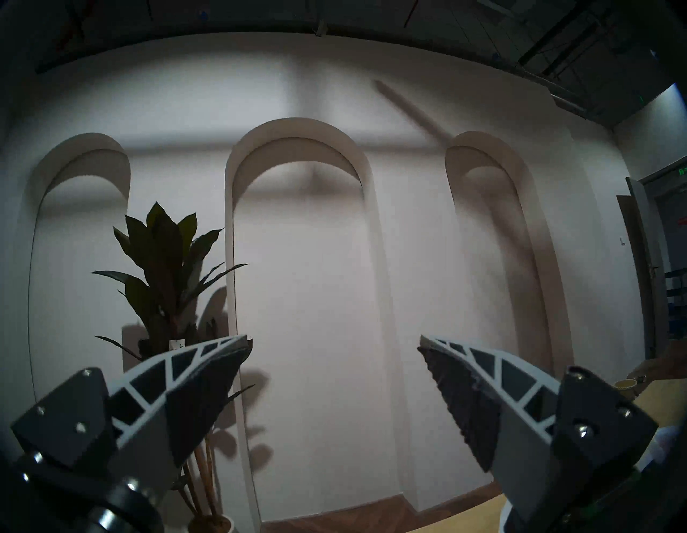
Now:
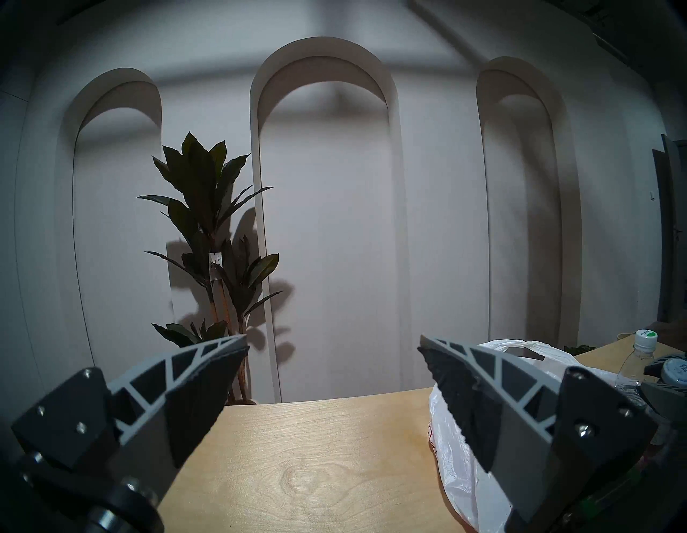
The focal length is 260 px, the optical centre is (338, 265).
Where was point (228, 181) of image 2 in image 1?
[197, 258]
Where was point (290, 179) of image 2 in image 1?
[266, 256]
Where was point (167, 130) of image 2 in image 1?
[134, 201]
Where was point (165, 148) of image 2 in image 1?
[128, 219]
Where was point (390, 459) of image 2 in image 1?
out of view
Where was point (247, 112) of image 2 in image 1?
[221, 187]
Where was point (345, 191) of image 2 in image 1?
[324, 267]
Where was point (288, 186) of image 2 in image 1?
[263, 263]
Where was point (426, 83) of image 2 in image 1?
[397, 161]
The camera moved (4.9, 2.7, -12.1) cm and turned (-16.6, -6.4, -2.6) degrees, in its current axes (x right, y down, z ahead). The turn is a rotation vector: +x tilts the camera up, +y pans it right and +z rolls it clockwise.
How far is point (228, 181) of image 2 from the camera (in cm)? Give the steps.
Same point in image 1: (197, 258)
Lens distortion: small
Without the rotation = (197, 258) rotated by (16.6, 6.4, 2.6) degrees = (229, 176)
Parallax in y = 176 − 181 = -5 px, too small to triangulate
Depth by eye ≈ 110.1 cm
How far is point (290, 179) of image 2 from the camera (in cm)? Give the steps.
Same point in image 1: (266, 256)
Lens distortion: small
Without the rotation = (266, 256) rotated by (16.6, 6.4, 2.6) degrees = (296, 176)
Parallax in x = 296 − 290 = 6 px, too small to triangulate
Depth by eye ≈ 152.2 cm
